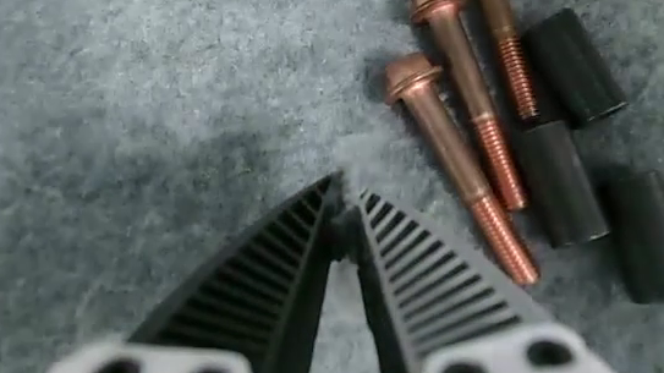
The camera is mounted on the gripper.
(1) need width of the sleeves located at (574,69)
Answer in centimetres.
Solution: 1.7 centimetres.
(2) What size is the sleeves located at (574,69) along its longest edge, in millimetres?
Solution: 33 millimetres.
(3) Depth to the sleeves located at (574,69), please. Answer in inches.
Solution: 6.3 inches.
